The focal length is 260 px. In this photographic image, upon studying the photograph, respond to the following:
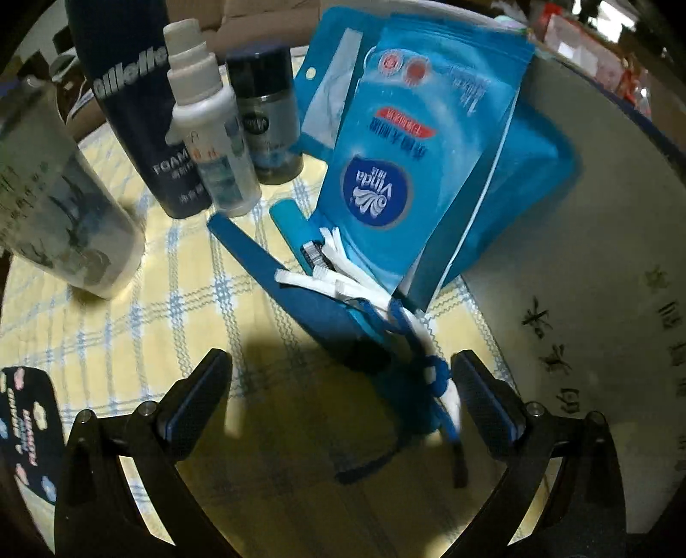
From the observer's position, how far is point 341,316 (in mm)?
114

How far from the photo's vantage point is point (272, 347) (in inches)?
4.30

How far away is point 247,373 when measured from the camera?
0.104m

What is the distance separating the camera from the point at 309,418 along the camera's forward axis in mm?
96

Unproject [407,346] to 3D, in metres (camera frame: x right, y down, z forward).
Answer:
(0.029, 0.029, 0.109)

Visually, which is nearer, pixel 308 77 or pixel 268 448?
pixel 268 448

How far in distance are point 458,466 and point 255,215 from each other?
0.542ft

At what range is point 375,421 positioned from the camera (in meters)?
0.096

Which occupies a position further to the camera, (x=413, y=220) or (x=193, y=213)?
(x=193, y=213)

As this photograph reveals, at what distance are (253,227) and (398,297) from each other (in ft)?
0.284

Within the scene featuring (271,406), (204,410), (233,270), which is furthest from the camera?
(233,270)

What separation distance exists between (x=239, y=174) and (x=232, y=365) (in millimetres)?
100

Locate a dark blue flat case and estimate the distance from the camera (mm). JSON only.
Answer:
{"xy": [296, 292], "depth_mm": 118}

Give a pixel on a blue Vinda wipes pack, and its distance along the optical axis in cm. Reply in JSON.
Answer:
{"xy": [385, 180], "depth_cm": 9.4}

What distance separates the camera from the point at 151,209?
14.6 centimetres

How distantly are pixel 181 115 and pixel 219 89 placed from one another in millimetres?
20

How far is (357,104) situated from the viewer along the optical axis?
0.301 ft

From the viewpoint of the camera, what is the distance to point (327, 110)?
138 mm

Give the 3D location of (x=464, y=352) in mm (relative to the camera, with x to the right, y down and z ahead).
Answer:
(50, 30, 96)
